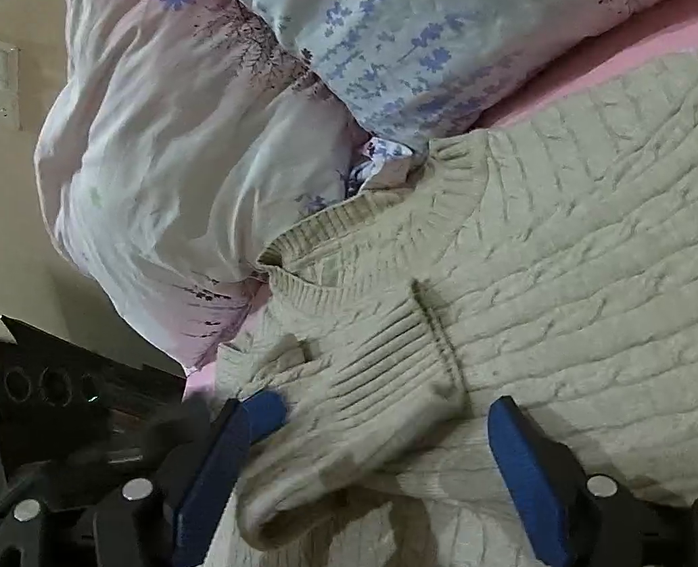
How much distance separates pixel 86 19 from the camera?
0.22 m

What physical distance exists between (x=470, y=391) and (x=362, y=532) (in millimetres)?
84

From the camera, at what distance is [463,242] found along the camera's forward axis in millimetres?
182

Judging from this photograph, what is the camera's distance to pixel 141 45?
230 mm

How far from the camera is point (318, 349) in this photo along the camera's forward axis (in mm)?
251

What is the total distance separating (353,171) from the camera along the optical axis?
0.946 ft

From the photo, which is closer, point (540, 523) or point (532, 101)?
point (540, 523)

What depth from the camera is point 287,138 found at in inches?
10.62

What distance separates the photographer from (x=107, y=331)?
1047 mm

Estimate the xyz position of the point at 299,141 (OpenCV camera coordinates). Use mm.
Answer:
(-34, -97, 271)

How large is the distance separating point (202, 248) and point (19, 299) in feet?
3.74

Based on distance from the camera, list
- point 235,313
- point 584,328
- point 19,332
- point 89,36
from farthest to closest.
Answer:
point 19,332, point 235,313, point 89,36, point 584,328

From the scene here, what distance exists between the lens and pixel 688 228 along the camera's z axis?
0.09 metres

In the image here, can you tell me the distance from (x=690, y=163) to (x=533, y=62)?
95mm

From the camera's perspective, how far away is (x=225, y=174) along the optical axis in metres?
0.29

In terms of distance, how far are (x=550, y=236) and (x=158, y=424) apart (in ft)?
0.50

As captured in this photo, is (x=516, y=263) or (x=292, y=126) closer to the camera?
(x=516, y=263)

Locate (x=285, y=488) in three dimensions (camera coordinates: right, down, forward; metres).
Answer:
(-0.025, 0.077, 0.142)

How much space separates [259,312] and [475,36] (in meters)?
0.32

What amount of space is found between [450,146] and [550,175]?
0.228ft

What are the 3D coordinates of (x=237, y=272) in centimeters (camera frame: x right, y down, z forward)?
(-10.0, -1.0, 36.6)

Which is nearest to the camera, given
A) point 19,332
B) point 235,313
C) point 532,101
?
point 532,101

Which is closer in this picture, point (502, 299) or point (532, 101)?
point (502, 299)
